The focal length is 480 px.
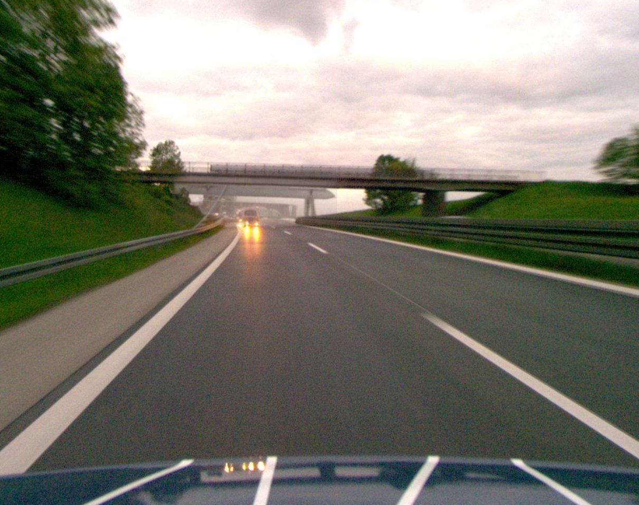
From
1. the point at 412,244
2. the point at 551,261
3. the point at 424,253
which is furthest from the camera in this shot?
the point at 412,244

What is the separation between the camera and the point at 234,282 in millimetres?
11825

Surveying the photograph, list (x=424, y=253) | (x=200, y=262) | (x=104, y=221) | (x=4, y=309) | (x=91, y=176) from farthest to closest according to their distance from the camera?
(x=91, y=176)
(x=104, y=221)
(x=424, y=253)
(x=200, y=262)
(x=4, y=309)

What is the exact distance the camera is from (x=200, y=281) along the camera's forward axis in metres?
12.1

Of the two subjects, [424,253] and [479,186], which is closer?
[424,253]

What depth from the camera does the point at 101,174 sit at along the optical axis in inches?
1050

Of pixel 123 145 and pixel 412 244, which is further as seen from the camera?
pixel 123 145

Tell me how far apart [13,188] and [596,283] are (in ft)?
76.4

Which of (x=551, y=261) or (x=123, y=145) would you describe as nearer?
(x=551, y=261)

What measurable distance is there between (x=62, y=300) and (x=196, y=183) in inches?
1952

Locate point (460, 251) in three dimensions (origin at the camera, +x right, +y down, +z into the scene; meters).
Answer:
(4.90, -0.09, 17.74)

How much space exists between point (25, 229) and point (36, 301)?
373 inches

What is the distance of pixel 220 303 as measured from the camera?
9.06 metres

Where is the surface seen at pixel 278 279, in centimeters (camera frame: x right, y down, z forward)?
(-113, 67, 1218)

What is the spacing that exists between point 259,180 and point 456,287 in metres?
48.4

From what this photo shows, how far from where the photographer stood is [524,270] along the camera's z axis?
13052mm

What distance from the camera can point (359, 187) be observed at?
62.3m

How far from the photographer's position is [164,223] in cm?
3906

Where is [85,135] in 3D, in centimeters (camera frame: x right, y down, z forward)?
(-1584, -783, 3021)

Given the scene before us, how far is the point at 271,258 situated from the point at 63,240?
27.7ft

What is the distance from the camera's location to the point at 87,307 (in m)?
8.76

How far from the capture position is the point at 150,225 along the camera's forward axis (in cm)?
3199

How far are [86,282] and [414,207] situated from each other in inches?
2918
